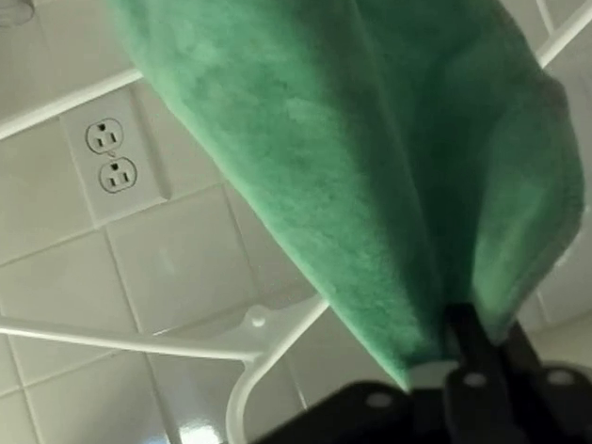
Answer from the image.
If you stretched a string from the surface at (154, 129) straight to the surface at (234, 247), how long would it be in cm? Leave out the unit.
=> 12.9
camera to the surface at (234, 247) distance pls
I need it in cm. Leave out the unit.
=> 60.1
Find the depth of the surface at (457, 112). I need it in cm. Leave out the unit.
=> 16.5
Compute the norm of the vector from the surface at (469, 436) to the surface at (457, 112). I need it in cm. Leave out the unit.
=> 9.0
